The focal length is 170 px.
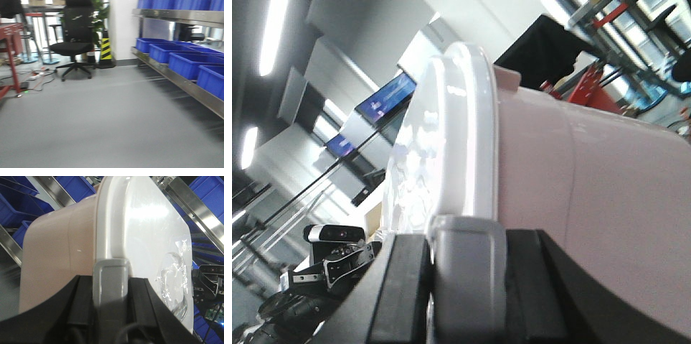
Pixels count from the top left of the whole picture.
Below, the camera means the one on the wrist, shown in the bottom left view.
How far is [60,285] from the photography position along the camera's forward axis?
173 mm

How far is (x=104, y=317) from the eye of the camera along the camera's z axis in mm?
93

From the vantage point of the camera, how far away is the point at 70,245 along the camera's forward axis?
0.159 metres

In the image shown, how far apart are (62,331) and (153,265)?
113mm

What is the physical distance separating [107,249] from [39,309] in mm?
56

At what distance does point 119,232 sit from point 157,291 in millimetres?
86

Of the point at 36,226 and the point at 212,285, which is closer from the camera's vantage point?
the point at 36,226

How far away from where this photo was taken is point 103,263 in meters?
0.099

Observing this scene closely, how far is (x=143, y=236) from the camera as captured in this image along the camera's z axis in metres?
0.146

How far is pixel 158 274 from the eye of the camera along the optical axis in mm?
176

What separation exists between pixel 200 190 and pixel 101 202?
104.5 centimetres

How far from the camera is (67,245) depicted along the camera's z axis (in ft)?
0.534

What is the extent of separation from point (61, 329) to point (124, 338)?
0.087ft

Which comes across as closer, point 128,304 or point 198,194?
point 128,304

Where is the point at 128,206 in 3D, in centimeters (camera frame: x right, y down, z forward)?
(1.4, -3.4, 12.6)

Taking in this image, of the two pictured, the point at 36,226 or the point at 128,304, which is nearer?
the point at 128,304

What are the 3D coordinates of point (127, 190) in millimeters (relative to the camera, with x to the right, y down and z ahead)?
(14, -45, 127)

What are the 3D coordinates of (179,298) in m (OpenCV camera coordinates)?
(0.093, 0.060, 0.229)

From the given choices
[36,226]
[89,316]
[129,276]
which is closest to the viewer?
[89,316]

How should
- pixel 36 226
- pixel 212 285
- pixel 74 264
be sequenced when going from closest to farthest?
pixel 74 264 < pixel 36 226 < pixel 212 285

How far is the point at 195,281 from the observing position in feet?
1.221

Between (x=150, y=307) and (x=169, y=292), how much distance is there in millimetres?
132

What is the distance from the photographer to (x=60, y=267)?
17.2 cm
